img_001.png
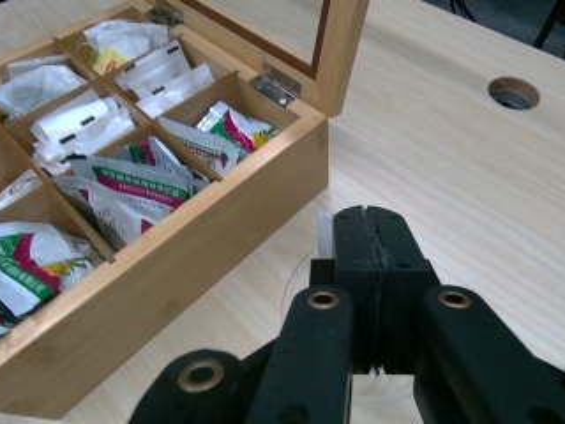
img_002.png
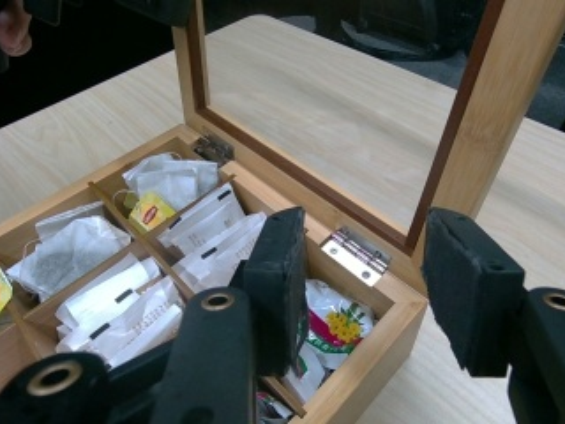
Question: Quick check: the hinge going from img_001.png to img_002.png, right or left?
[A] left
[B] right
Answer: B

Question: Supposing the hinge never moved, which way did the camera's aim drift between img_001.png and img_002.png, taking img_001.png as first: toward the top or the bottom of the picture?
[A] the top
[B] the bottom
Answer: A

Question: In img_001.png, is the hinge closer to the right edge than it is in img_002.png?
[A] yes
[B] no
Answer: B

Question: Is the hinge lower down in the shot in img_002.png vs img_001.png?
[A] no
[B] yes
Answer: B

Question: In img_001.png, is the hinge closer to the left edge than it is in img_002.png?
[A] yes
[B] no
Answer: A

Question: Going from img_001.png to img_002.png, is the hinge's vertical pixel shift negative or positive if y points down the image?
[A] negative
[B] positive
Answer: B

